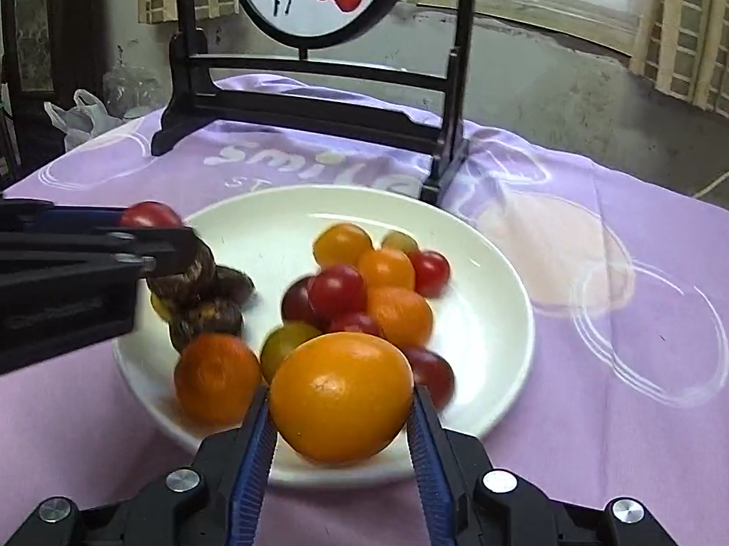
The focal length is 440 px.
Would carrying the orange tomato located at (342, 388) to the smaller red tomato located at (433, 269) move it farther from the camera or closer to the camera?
farther
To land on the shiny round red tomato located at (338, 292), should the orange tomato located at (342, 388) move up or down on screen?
up
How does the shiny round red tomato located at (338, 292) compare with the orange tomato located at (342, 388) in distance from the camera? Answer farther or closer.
farther
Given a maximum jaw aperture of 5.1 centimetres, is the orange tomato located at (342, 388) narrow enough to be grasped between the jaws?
yes
